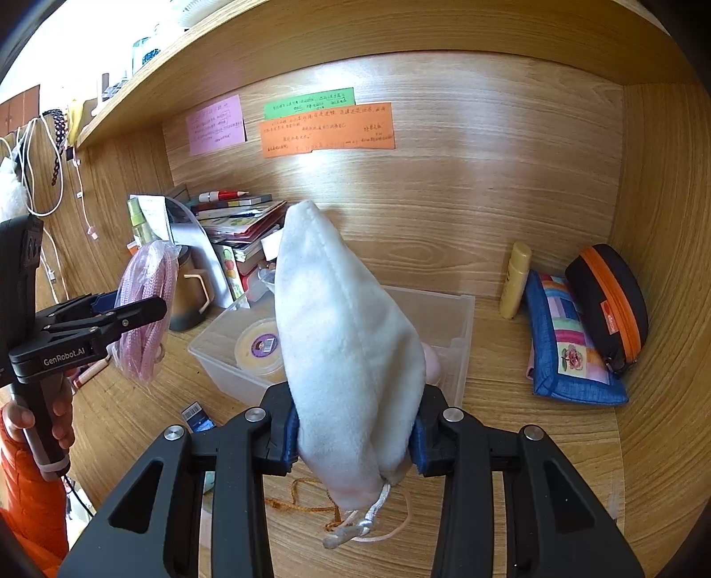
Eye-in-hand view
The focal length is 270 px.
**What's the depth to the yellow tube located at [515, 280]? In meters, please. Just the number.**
0.300

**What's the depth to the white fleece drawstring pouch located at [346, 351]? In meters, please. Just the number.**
0.077

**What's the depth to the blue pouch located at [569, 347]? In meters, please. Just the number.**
0.201

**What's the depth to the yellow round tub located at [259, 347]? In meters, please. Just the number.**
0.248

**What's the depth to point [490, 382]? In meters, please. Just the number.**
0.262

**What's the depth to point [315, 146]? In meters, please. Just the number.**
0.348

